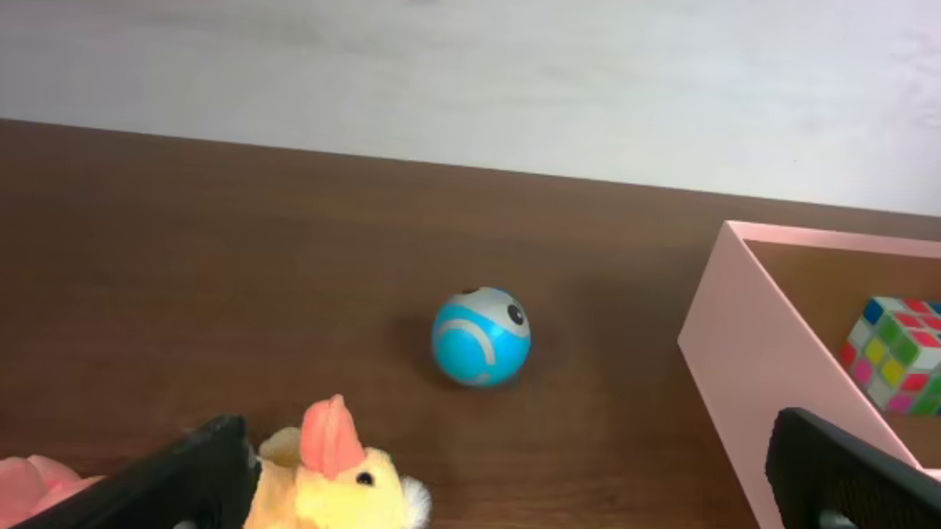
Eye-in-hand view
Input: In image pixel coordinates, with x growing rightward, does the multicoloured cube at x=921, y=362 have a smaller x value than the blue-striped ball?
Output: no
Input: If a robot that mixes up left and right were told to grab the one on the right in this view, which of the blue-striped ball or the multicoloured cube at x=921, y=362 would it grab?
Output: the blue-striped ball
